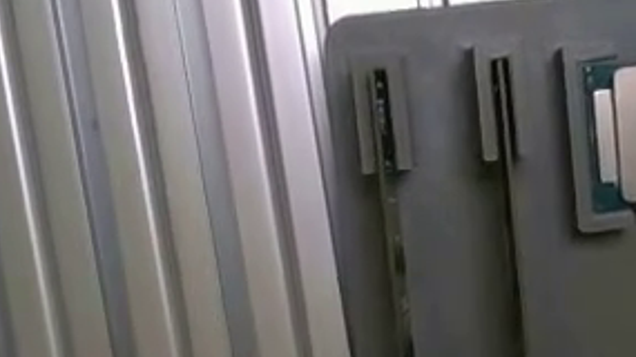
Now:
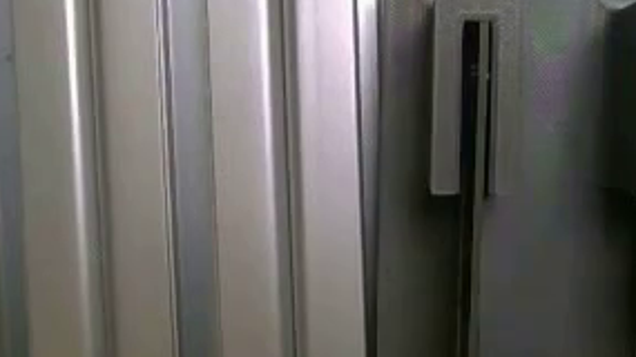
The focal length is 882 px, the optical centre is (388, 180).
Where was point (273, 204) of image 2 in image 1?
[271, 195]
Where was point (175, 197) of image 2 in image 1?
[208, 199]
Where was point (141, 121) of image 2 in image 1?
[182, 154]
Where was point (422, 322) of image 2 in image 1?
[372, 257]
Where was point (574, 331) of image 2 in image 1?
[466, 250]
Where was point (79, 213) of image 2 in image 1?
[149, 216]
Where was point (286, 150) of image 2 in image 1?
[275, 160]
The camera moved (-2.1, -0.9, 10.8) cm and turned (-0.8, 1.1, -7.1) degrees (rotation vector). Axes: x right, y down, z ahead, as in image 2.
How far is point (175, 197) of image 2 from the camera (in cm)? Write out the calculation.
Match in image 1: (208, 199)
Lens distortion: small
Corrected for the turn = (208, 199) rotated by (0.8, -1.1, 7.1) degrees = (190, 163)
Parallax in y = 163 - 197 = -34 px
Pixels from centre = 163 - 180 = -17 px
Depth = (focal length · move down - pixels from centre · move ahead) / parallax = (882 · (-0.9) - (-17) · 10.8) / (-34) = (-793.8 - (-183.6)) / (-34) = -610.2 / (-34) = 17.9 cm
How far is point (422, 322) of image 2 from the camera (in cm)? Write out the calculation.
Match in image 1: (372, 257)
Lens distortion: small
Corrected for the turn = (372, 257) rotated by (0.8, -1.1, 7.1) degrees = (346, 241)
Parallax in y = 241 - 322 = -81 px
Pixels from centre = 241 - 180 = 61 px
Depth = (focal length · move down - pixels from centre · move ahead) / parallax = (882 · (-0.9) - 61 · 10.8) / (-81) = (-793.8 - 658.8) / (-81) = -1452.6 / (-81) = 17.9 cm
